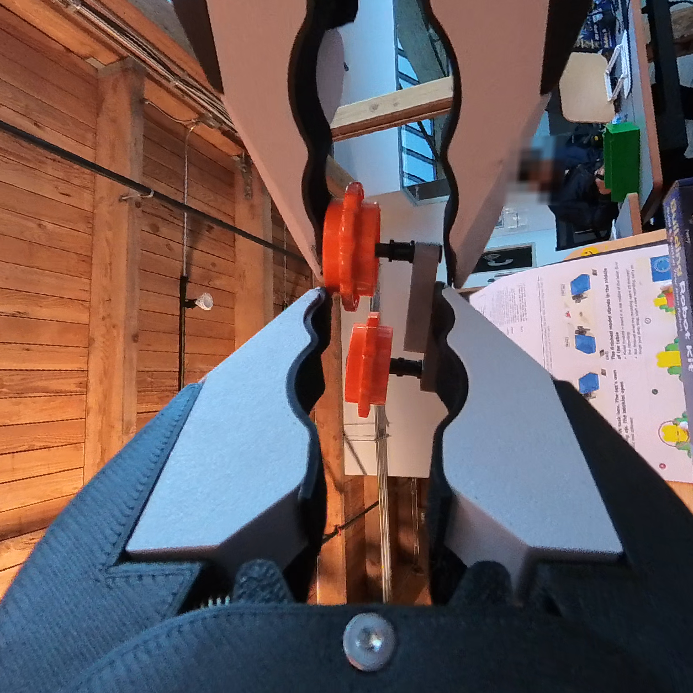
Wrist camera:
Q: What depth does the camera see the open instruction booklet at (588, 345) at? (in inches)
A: 22
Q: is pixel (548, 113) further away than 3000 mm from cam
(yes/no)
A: Yes
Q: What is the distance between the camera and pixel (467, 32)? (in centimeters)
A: 9
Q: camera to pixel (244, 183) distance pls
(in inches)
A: 146
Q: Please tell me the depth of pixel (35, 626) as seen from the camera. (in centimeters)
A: 6
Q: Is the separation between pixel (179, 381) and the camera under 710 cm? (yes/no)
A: Yes
